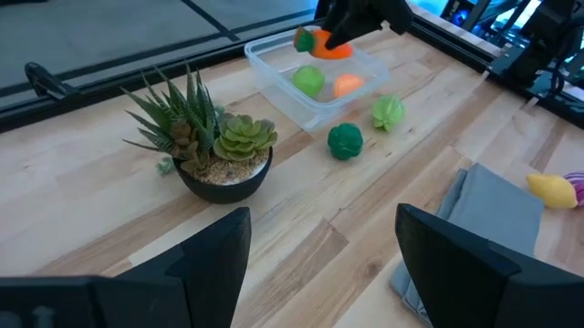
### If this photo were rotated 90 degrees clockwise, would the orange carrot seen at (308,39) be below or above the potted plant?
below

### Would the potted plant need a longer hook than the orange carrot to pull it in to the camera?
no

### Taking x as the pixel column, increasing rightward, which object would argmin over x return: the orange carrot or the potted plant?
the potted plant

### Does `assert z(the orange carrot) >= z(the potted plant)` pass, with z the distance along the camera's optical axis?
yes

